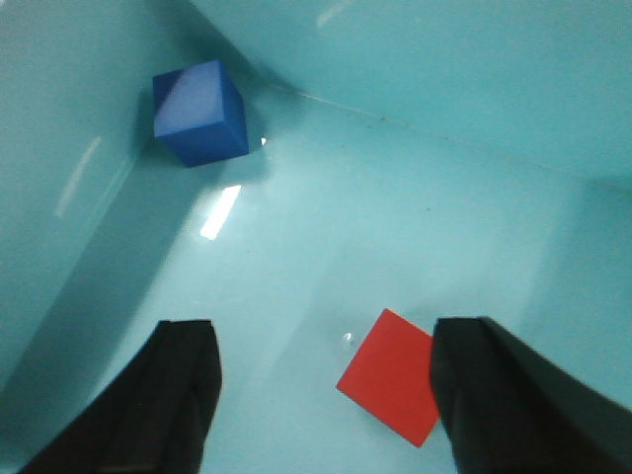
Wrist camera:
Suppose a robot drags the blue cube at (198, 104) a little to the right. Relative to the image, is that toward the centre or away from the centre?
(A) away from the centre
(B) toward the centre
B
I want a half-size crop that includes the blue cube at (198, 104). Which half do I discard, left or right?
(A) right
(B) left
A
